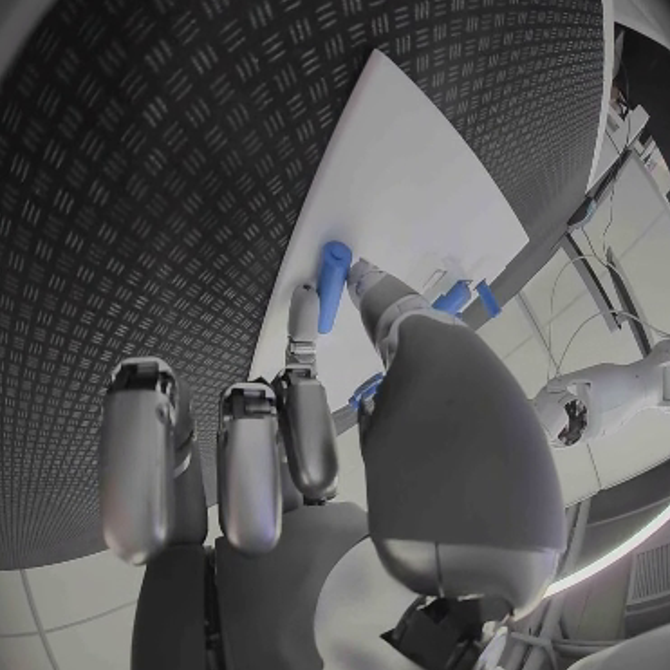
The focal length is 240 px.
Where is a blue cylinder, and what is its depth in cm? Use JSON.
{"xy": [336, 260], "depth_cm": 10.9}
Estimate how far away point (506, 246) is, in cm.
25.6
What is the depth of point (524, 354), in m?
1.308
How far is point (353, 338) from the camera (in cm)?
21.2
